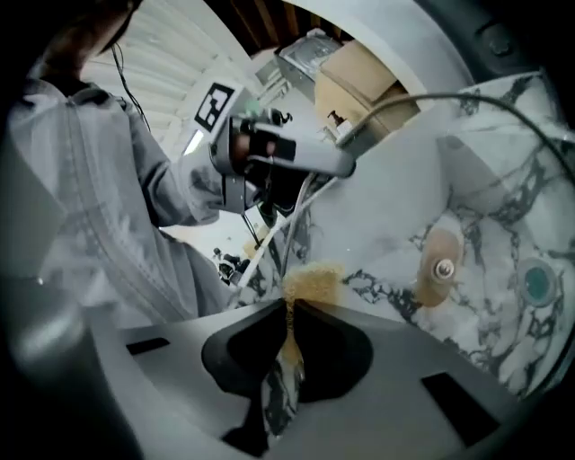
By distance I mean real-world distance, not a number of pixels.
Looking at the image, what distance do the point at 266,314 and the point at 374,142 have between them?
29.53 inches

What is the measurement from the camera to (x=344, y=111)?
51.6 cm

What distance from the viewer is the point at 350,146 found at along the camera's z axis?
538 mm

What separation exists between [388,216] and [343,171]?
0.141 m

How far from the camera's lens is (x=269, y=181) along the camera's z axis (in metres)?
0.170

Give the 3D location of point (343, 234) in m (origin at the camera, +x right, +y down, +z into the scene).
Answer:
(0.090, 0.004, 0.220)

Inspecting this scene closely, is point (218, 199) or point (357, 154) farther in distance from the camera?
point (357, 154)

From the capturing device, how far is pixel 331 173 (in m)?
0.120

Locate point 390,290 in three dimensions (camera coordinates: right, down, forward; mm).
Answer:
(151, 88, 168)

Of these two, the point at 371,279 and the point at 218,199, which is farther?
the point at 371,279

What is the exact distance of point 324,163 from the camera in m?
0.115

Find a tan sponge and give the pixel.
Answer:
(309,279)

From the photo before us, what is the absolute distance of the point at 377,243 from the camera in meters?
0.219

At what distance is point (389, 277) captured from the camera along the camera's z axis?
186 millimetres

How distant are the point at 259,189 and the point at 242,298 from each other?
122mm

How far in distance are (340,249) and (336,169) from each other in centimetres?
15.4

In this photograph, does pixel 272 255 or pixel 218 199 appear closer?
pixel 218 199

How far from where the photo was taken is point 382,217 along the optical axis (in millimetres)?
198
